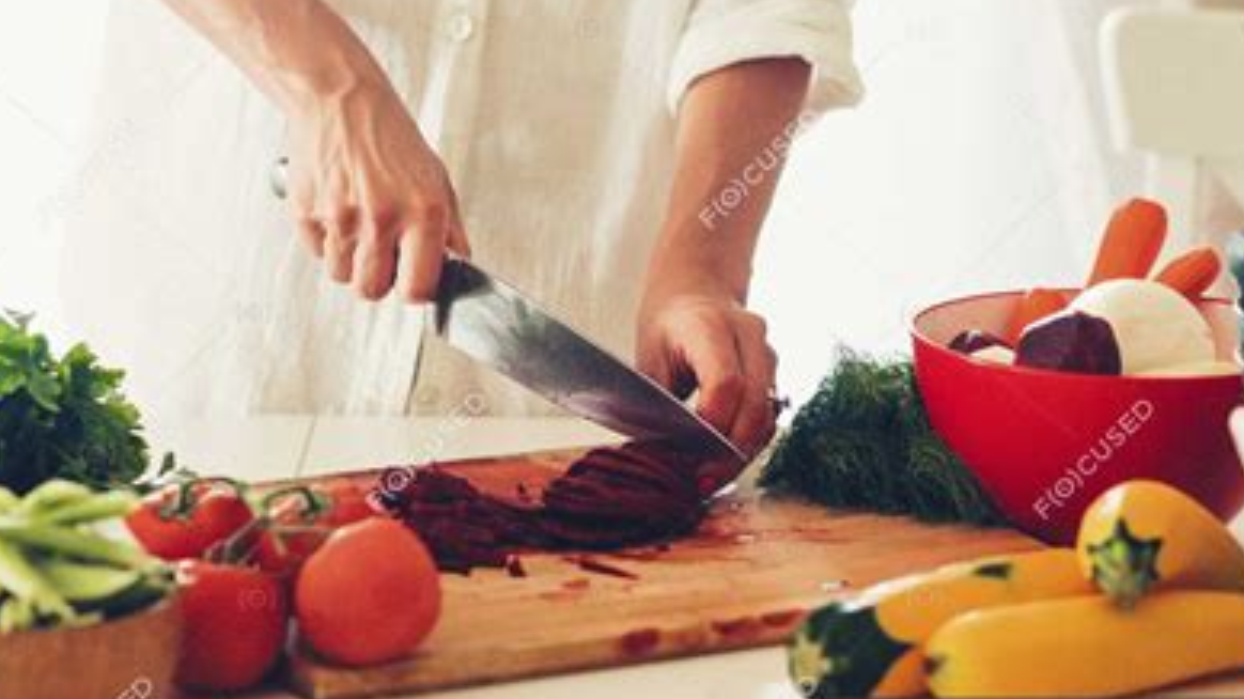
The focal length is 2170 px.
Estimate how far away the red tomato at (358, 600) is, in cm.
122.9
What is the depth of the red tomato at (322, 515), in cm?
128.3
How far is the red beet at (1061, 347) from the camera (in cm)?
144.4
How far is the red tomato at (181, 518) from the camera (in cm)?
131.1
